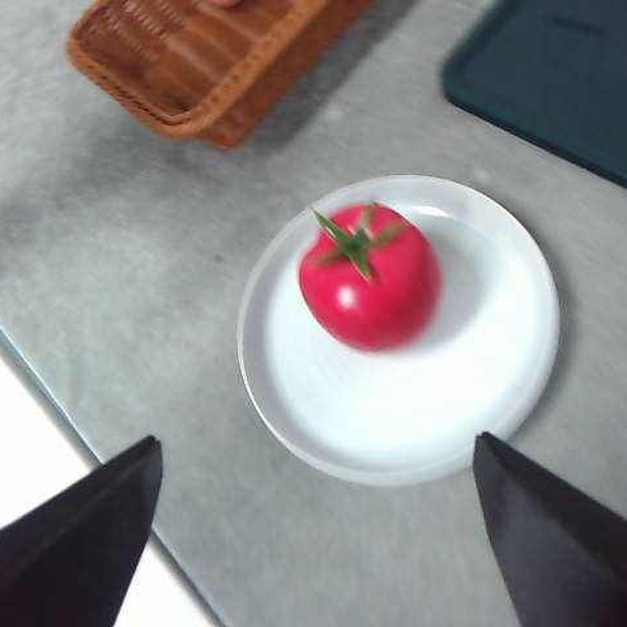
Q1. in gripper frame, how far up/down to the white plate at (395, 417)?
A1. The gripper should go 4 inches down.

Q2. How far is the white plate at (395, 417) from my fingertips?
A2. 9 inches.

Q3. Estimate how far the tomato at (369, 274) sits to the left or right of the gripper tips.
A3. Right by 1 inch.

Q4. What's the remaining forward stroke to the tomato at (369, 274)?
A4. 7 inches.

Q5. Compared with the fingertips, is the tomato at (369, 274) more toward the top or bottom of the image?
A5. The tomato at (369, 274) is nearer the top of the image than the fingertips.

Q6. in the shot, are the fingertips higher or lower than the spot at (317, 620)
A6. The fingertips are higher in the shot.

